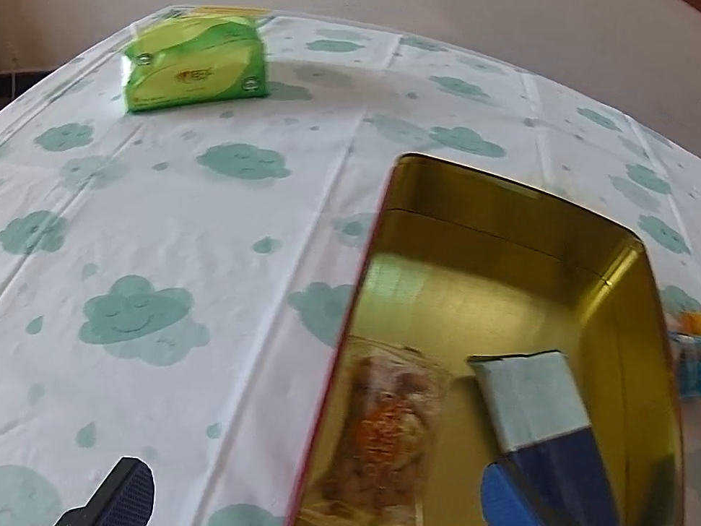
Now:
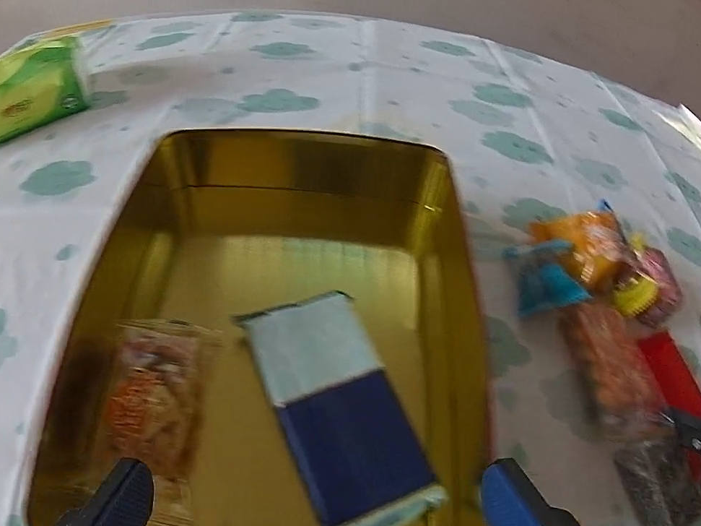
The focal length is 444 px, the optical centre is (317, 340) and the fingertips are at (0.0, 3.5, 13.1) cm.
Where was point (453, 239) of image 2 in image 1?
[642, 321]
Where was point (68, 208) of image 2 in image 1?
[262, 197]
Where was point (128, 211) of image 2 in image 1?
[376, 225]
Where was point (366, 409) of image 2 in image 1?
[579, 461]
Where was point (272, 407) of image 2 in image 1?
[505, 449]
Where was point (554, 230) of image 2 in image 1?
[699, 323]
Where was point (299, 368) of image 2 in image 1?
[530, 416]
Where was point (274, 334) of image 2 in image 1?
[509, 379]
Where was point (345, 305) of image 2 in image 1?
[563, 363]
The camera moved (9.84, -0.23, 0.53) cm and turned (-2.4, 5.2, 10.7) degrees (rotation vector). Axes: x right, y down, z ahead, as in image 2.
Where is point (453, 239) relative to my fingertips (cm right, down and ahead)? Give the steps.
Same point in image 1: (642, 321)
Lens distortion: too large to triangulate
Estimated depth ≈ 22.1 cm
Right of the camera ≈ 7.1 cm
Down from the camera ≈ -5.3 cm
Offset = (right, down, depth) − fingertips = (7.1, -5.3, 22.1) − (0.0, 3.5, 13.1) = (7.1, -8.8, 9.0) cm
Between the fingers? no
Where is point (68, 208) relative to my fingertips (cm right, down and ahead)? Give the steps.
Same point in image 1: (262, 197)
Lens distortion: too large to triangulate
Estimated depth ≈ 27.4 cm
Right of the camera ≈ -17.9 cm
Down from the camera ≈ -9.5 cm
Offset = (right, down, depth) − fingertips = (-17.9, -9.5, 27.4) − (0.0, 3.5, 13.1) = (-17.9, -13.0, 14.3) cm
Between the fingers? no
